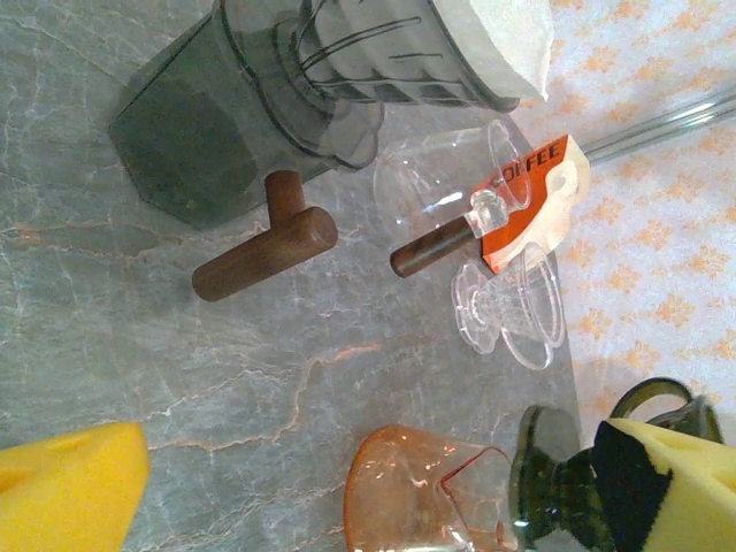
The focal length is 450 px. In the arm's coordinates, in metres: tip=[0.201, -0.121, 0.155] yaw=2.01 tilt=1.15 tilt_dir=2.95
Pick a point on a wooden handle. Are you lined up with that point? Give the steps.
Wooden handle: pixel (409, 259)
Spot straight below the gripper: (76, 451)
Offset right in the picture ≈ 0.181 m
Offset up in the picture ≈ 0.133 m
Picture right, in the arm's axes = (cos(yaw), sin(yaw)) = (cos(2.01), sin(2.01)) = (-0.425, 0.905)
Picture up, in the arm's axes = (-sin(yaw), cos(yaw)) = (-0.905, -0.425)
Move = offset right · picture right + offset up · picture up = 0.181 · (-0.425, 0.905) + 0.133 · (-0.905, -0.425) = (-0.197, 0.107) m
Target = tip + move = (0.201, -0.121) + (-0.197, 0.107) = (0.004, -0.014) m
Length of the move = √((-0.197)² + 0.107²) = 0.224 m
Lined up (within 0.02 m)? 0.224 ≥ 0.02, so no
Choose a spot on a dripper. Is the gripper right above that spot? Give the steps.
Dripper: pixel (514, 305)
Spot straight below the gripper: (76, 451)
Offset right in the picture ≈ 0.325 m
Offset up in the picture ≈ 0.129 m
Picture right, in the arm's axes = (cos(yaw), sin(yaw)) = (cos(2.01), sin(2.01)) = (-0.425, 0.905)
Picture up, in the arm's axes = (-sin(yaw), cos(yaw)) = (-0.905, -0.425)
Move = offset right · picture right + offset up · picture up = 0.325 · (-0.425, 0.905) + 0.129 · (-0.905, -0.425) = (-0.255, 0.239) m
Target = tip + move = (0.201, -0.121) + (-0.255, 0.239) = (-0.054, 0.118) m
Length of the move = √((-0.255)² + 0.239²) = 0.349 m
Lined up (within 0.02 m)? 0.349 ≥ 0.02, so no
